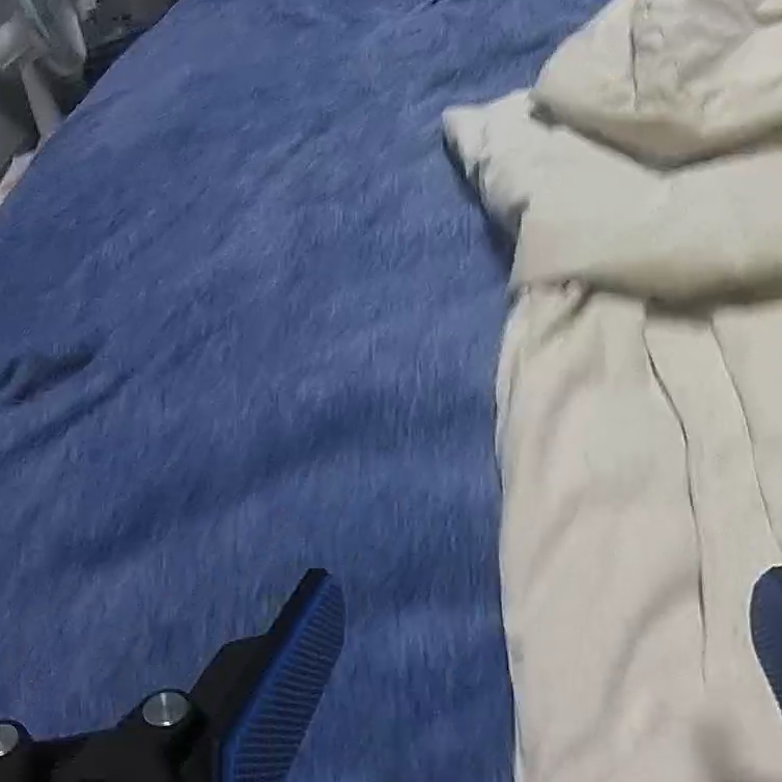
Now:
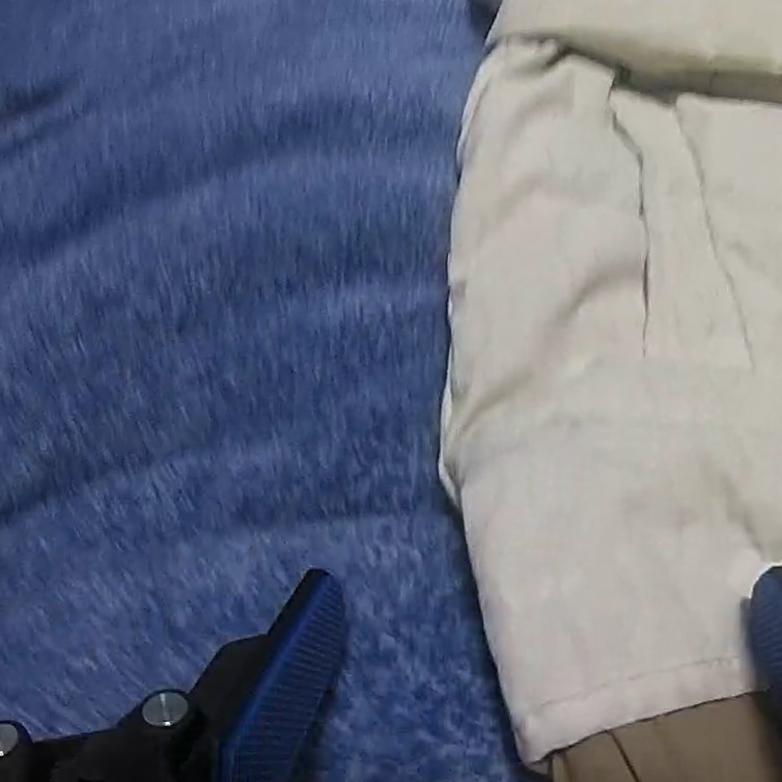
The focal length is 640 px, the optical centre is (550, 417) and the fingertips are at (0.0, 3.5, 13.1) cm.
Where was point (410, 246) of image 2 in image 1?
[462, 570]
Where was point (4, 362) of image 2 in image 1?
[86, 682]
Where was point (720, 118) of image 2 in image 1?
[760, 337]
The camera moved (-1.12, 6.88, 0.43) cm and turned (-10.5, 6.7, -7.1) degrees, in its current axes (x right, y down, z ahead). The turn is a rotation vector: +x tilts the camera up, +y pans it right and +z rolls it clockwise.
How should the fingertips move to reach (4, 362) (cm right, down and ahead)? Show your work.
Match in image 1: (86, 682)
Lens distortion: too large to triangulate
Depth by eye: about 17.7 cm
Right of the camera: about -20.9 cm
Down from the camera: about -2.1 cm
Offset = (right, down, depth) - fingertips = (-20.9, -2.1, 17.7) - (0.0, 3.5, 13.1) = (-20.9, -5.6, 4.6) cm
Would closing now pinch that exact spot? no
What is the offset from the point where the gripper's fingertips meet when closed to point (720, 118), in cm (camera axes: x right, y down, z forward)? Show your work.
Match in image 1: (760, 337)
Lens distortion: too large to triangulate
Depth by eye: about 28.3 cm
Right of the camera: about 8.4 cm
Down from the camera: about -14.8 cm
Offset = (right, down, depth) - fingertips = (8.4, -14.8, 28.3) - (0.0, 3.5, 13.1) = (8.4, -18.3, 15.2) cm
Would closing now pinch that exact spot? no
